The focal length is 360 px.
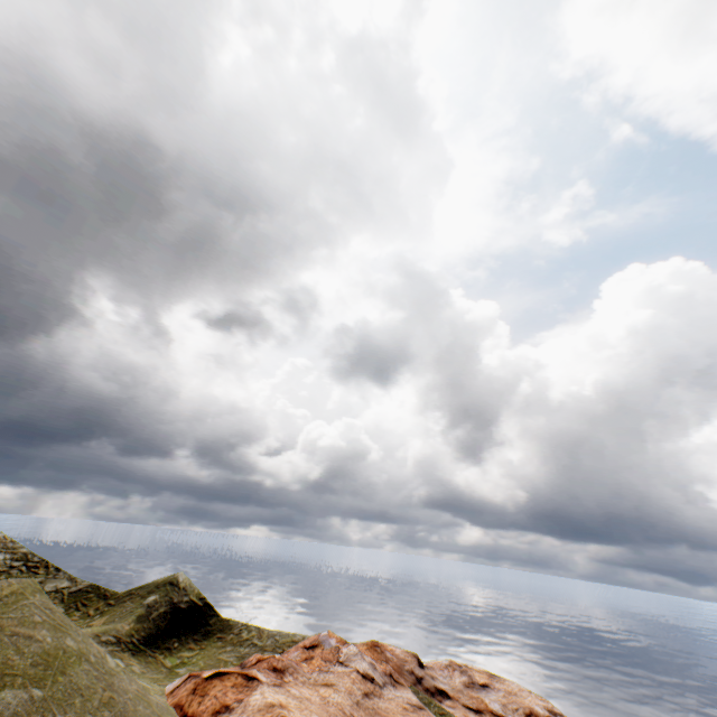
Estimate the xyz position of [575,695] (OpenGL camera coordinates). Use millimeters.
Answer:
(41081, -63798, -67938)

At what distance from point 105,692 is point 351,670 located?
14.8 metres

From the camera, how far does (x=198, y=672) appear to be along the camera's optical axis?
19844mm

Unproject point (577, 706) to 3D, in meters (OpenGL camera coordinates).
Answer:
(38.68, -61.43, -63.31)

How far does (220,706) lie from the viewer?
16.5m

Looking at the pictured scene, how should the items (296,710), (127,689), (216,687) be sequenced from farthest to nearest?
(216,687) → (296,710) → (127,689)

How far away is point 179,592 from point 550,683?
266 ft

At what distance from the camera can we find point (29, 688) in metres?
11.5

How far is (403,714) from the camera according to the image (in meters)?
21.4

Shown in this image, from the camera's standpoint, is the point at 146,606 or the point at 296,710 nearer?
the point at 296,710

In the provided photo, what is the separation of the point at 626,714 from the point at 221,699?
84639 mm

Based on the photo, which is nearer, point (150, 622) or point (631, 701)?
point (150, 622)

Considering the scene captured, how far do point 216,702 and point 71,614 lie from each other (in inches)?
879

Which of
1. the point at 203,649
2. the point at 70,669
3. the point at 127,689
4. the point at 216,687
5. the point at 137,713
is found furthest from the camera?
the point at 203,649

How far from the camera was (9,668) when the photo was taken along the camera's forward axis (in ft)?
38.3

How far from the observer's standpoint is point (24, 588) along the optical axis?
14.6 m

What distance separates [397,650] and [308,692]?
14540 mm

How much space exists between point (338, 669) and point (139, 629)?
16.1 metres

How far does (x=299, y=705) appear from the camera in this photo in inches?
681

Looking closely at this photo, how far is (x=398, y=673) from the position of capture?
1097 inches

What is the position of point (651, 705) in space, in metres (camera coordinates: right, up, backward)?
(55.62, -65.83, -68.06)

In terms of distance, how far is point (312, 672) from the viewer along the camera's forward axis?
2167cm

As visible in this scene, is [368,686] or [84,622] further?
[84,622]
